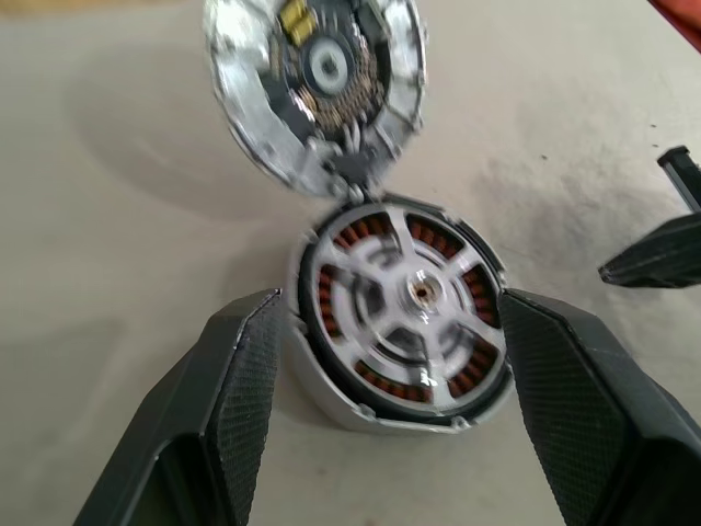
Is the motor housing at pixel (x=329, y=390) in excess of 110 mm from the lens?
yes
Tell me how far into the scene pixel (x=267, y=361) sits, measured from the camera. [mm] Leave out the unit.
88
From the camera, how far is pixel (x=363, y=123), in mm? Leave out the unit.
162
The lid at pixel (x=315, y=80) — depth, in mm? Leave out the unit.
153
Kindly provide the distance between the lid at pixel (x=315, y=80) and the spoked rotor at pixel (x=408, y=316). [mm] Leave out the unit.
92
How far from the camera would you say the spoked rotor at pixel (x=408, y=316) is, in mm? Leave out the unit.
156
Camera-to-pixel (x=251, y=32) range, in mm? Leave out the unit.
134
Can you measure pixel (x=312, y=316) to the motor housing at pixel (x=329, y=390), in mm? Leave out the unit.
25
